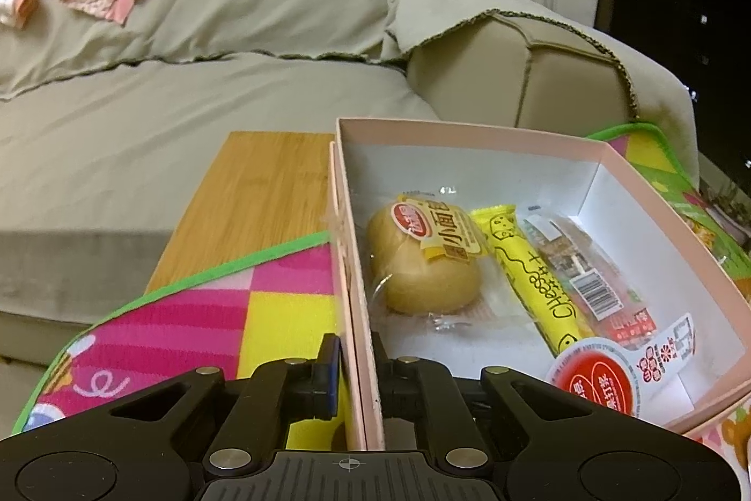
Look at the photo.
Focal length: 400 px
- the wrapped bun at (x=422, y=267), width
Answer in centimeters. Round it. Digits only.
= 6
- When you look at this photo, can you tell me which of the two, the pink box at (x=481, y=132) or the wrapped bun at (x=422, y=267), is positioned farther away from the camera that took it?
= pink box
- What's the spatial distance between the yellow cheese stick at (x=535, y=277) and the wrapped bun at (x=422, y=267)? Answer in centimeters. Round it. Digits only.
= 7
